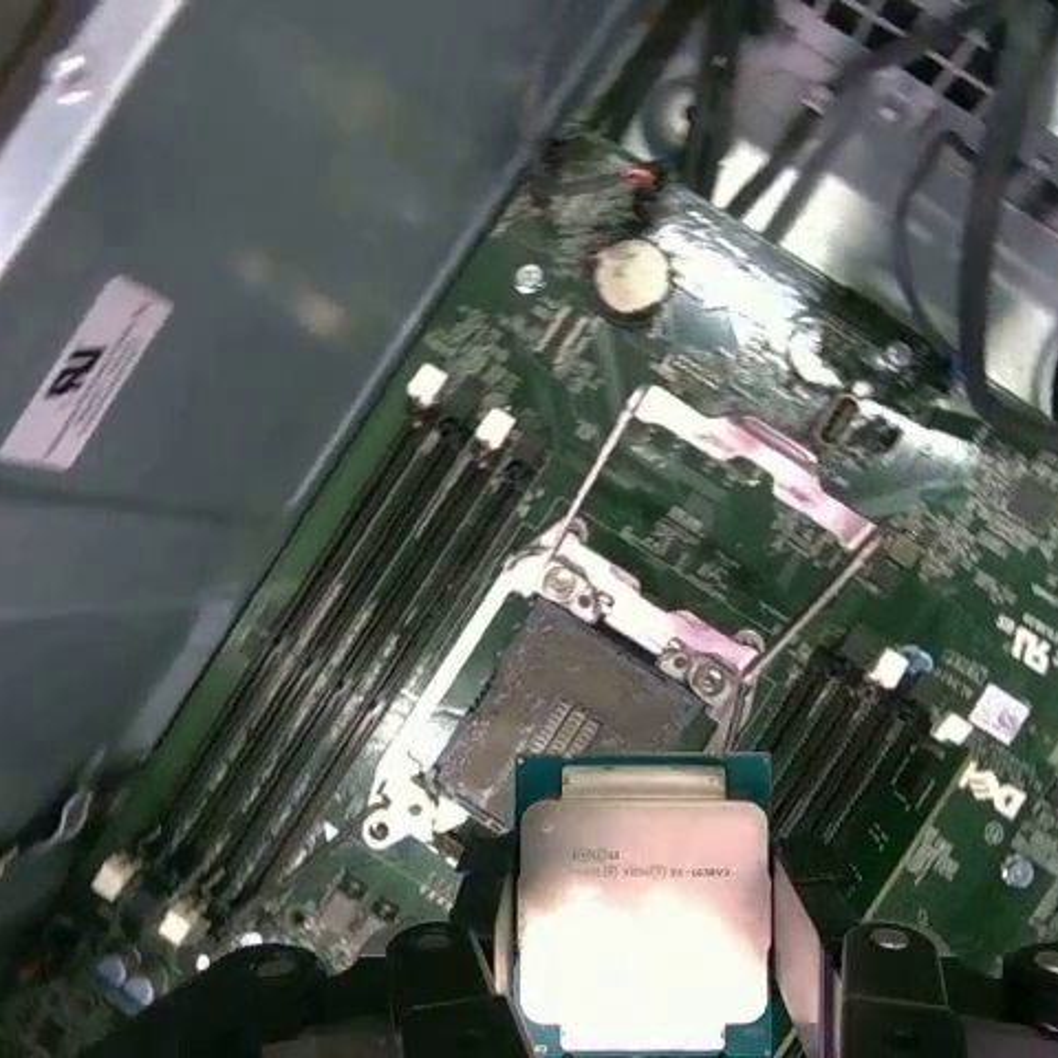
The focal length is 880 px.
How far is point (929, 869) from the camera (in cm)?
23.3
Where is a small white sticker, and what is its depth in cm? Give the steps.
Pixel: (84, 380)
Opposite edges: (31, 465), (145, 287)
Size in the image = sqrt((145 - 31)**2 + (465 - 287)**2) = 211 px
Physical size ~ 3.1 cm
Distance from the camera = focal length * physical size / size in the image = 880 * 3.1 / 211 = 12.9 cm
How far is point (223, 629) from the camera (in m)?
0.235
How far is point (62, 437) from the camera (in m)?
0.130
